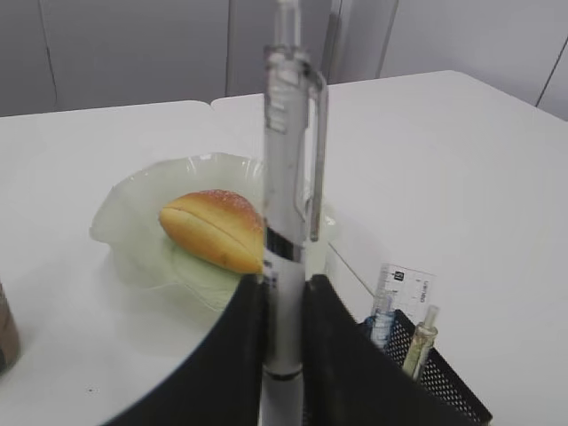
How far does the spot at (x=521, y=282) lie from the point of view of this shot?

17.7 in

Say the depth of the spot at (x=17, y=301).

14.6 in

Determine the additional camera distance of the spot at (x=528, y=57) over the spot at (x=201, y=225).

20.9 in

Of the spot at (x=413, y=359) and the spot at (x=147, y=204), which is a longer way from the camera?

the spot at (x=147, y=204)

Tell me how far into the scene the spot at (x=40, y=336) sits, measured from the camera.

13.6 in

